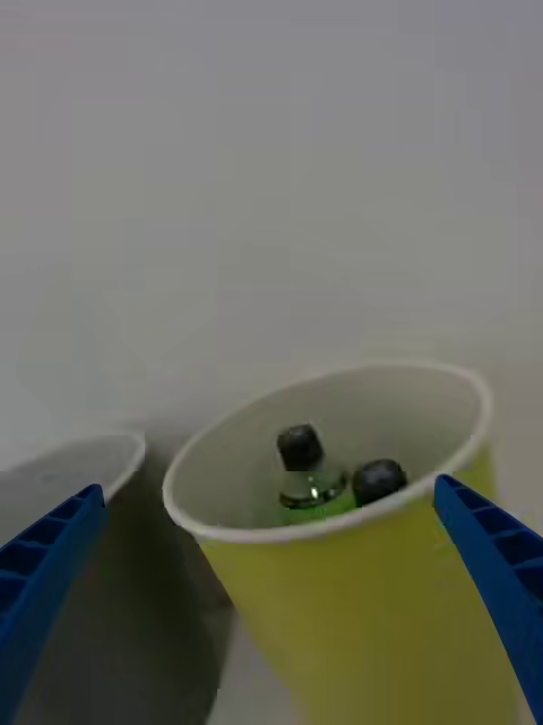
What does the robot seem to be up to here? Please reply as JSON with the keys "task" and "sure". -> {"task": "placing items into or picking them out of a yellow-green bin", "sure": false}
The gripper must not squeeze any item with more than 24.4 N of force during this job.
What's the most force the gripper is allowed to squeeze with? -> 24.4 N
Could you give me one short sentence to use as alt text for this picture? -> Blue gripper fingers frame a tilted yellow-green bin holding dark-topped items, with a greyish bin beside it.
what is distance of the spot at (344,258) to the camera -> 0.337 metres
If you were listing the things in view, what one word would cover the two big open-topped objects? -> Bins
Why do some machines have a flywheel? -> A flywheel stores spinning energy and helps keep the machine's speed steady.
